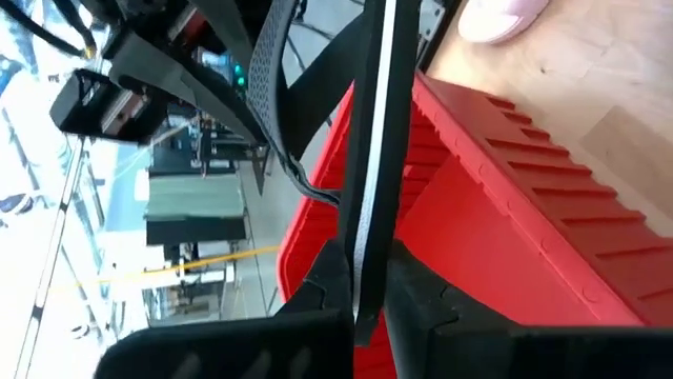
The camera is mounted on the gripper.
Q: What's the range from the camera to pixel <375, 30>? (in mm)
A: It's roughly 91 millimeters from the lens.
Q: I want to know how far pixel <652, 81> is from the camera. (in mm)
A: It's roughly 307 millimeters from the lens.
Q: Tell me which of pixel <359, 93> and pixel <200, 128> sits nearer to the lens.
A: Going with pixel <359, 93>.
